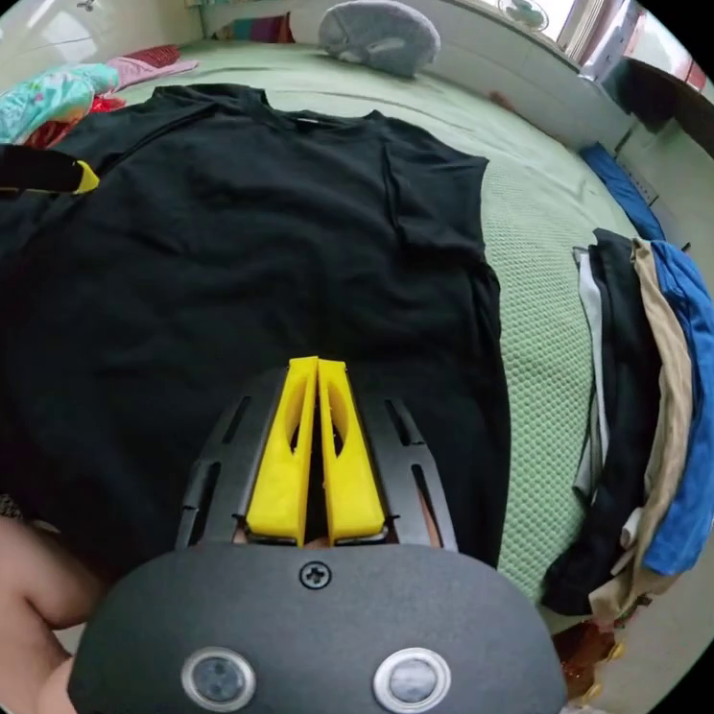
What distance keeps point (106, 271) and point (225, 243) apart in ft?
0.338

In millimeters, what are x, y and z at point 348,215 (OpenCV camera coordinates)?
(-5, -130, 228)

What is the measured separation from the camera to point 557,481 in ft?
0.590

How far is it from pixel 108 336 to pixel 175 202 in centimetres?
13.0

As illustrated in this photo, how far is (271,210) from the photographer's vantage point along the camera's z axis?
0.683 ft

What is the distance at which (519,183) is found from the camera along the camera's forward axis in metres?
0.364

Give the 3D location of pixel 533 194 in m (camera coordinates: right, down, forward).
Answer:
(0.309, -0.278, 0.362)

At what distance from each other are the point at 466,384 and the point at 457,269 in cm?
10.2

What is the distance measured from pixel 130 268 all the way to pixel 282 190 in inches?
6.01

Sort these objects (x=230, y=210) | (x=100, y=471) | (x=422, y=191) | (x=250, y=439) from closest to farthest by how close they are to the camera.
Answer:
(x=250, y=439) < (x=100, y=471) < (x=230, y=210) < (x=422, y=191)

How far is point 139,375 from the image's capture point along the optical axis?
0.135 meters

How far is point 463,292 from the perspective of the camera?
20.8 cm

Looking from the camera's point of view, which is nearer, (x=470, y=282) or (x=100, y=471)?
(x=100, y=471)

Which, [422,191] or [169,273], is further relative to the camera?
[422,191]

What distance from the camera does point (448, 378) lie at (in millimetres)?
181

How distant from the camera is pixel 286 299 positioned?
18.2cm

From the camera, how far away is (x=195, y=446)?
13.3cm

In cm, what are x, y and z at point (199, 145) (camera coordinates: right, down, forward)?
(-16.3, -23.6, 20.7)

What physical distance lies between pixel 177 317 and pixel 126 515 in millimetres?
138

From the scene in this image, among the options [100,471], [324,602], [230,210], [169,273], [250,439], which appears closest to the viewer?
[324,602]

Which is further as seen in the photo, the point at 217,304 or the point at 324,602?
the point at 217,304

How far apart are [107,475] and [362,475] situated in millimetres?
169

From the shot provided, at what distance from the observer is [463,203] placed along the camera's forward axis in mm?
279
